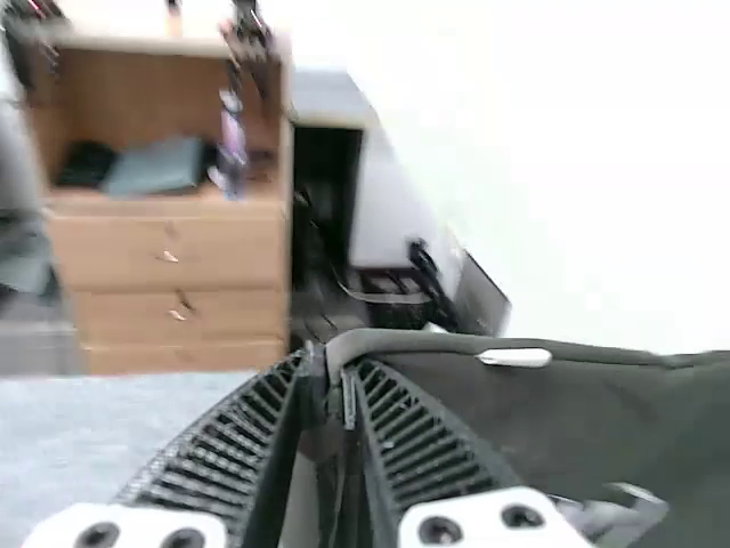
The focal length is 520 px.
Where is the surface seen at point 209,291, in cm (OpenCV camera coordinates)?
(-35.7, 6.1, 131.3)

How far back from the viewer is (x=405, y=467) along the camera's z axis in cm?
8.5

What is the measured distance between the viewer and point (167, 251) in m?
1.245

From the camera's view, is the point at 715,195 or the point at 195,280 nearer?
the point at 715,195

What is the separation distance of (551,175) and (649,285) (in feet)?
0.972

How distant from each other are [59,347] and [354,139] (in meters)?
1.092

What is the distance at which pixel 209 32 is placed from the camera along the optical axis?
1139mm

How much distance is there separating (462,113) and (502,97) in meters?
0.173

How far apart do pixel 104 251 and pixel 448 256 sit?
91.5cm

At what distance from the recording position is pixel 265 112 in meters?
1.311

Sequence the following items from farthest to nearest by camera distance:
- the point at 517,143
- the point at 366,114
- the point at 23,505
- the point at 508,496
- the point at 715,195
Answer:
the point at 366,114 > the point at 517,143 > the point at 715,195 > the point at 23,505 > the point at 508,496

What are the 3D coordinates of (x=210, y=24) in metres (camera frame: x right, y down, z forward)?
(-0.316, -0.547, 1.176)

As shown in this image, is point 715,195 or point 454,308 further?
point 454,308

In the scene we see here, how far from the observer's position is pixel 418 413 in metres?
0.097

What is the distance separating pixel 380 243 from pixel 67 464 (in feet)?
4.558

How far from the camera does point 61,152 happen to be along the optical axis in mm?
1218

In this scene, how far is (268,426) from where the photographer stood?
0.097 metres

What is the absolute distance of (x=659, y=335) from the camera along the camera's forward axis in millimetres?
853

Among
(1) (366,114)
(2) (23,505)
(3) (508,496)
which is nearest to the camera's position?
(3) (508,496)

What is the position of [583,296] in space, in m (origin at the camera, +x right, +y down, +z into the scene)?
(0.452, 0.056, 1.011)

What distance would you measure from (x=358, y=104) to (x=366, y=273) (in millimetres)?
633

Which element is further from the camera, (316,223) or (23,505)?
(316,223)

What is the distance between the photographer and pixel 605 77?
865 millimetres
